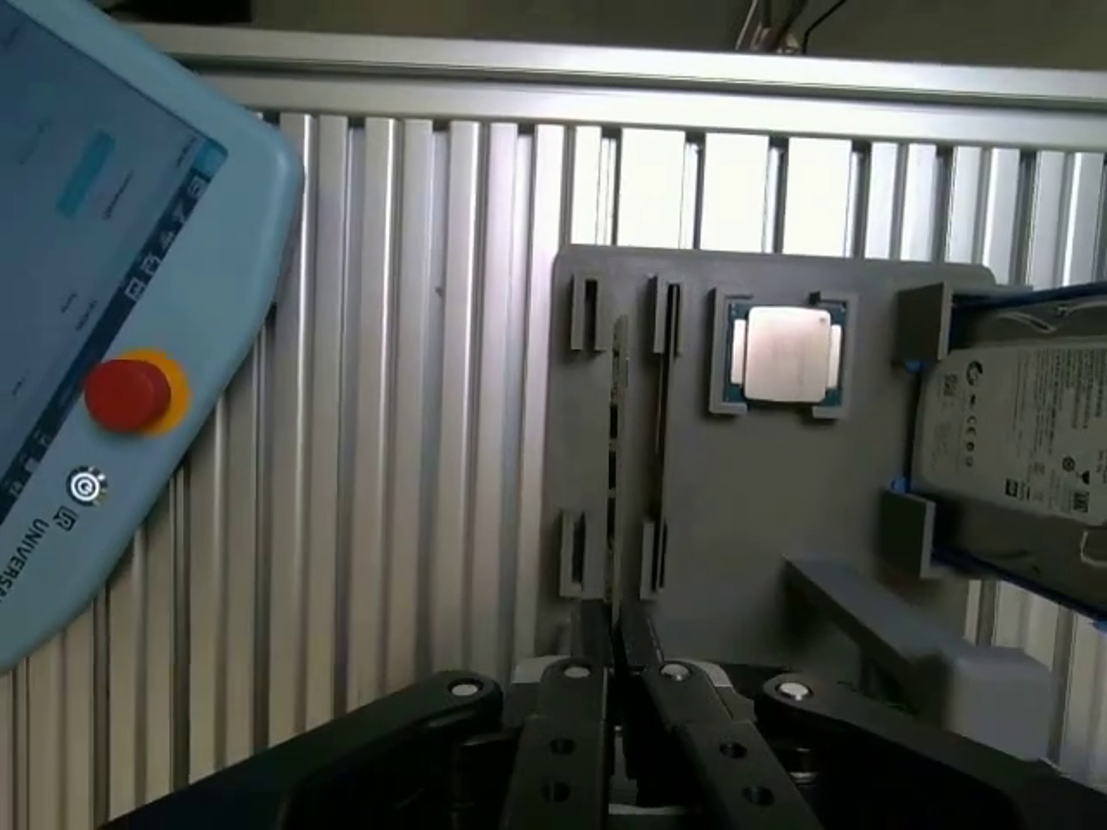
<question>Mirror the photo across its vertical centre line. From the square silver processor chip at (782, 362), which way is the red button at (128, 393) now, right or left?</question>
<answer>Right.</answer>
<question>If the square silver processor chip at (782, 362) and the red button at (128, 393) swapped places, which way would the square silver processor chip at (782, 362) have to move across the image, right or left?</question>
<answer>Left.</answer>
